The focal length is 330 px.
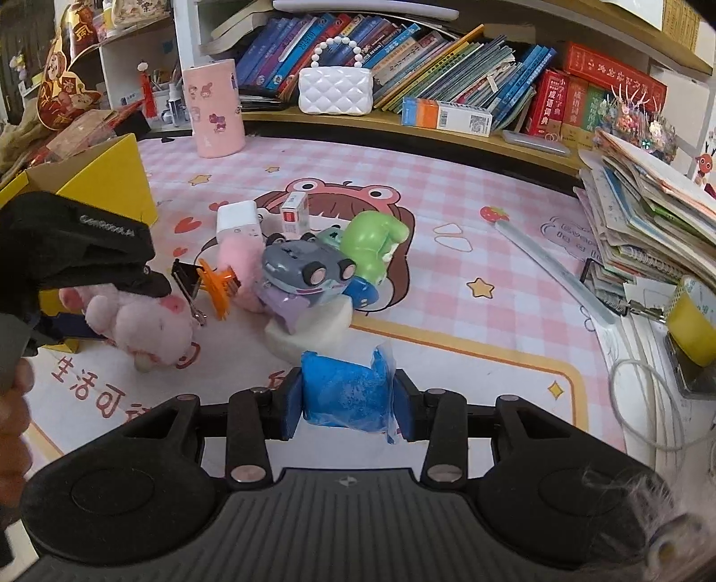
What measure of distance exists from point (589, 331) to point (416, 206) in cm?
23.7

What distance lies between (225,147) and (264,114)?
0.388 ft

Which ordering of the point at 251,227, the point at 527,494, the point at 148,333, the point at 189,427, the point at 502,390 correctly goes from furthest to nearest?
the point at 251,227 → the point at 502,390 → the point at 148,333 → the point at 189,427 → the point at 527,494

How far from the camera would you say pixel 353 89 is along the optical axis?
47.9 cm

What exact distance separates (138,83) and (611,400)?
4.038 ft

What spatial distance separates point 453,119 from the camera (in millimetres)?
460

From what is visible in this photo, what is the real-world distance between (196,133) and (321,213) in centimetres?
30.6

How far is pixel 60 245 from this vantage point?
0.104 m

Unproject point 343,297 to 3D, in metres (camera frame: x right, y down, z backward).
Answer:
(-0.001, 0.000, -0.233)

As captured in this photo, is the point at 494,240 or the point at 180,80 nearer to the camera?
the point at 494,240

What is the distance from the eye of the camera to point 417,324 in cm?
25.5

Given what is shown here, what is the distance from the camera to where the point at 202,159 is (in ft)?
1.641

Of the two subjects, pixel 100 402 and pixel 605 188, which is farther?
pixel 605 188

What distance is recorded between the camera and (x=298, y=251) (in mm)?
195

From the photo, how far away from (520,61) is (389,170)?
0.322m

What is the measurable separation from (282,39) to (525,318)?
62.8 centimetres

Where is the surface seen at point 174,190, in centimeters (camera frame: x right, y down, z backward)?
(-24.9, -15.6, -42.5)

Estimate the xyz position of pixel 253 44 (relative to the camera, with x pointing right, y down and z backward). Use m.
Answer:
(-0.185, -0.510, -0.513)

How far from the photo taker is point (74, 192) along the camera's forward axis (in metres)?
0.217

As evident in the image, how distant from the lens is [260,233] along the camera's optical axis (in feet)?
1.034

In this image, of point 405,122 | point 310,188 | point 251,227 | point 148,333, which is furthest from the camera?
point 405,122

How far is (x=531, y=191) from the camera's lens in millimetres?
424

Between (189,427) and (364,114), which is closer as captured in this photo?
(189,427)
